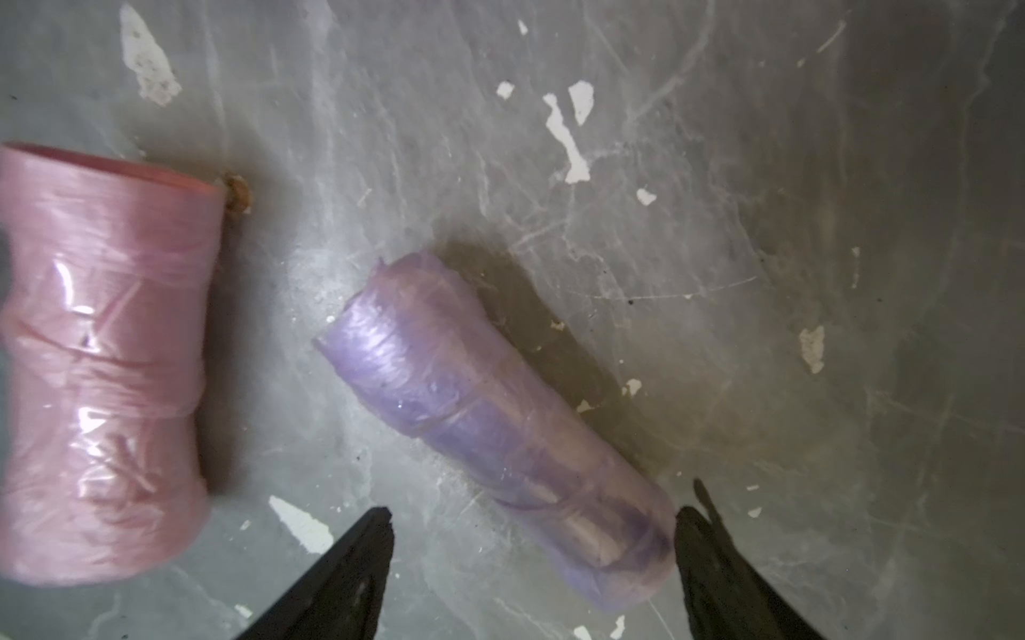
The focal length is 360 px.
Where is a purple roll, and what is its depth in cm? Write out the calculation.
Pixel: (477, 399)
Endpoints: (362, 288), (651, 594)
Apparent span = sqrt((651 - 362)**2 + (594 - 288)**2) = 421 px
Actual span ~ 11.3 cm
Distance = focal length * actual span / apparent span = 360 * 11.3 / 421 = 9.7 cm
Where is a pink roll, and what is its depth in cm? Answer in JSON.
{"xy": [105, 360], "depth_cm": 8.5}
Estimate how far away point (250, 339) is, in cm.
11.7
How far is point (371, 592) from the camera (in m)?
0.086
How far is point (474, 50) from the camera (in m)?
0.101
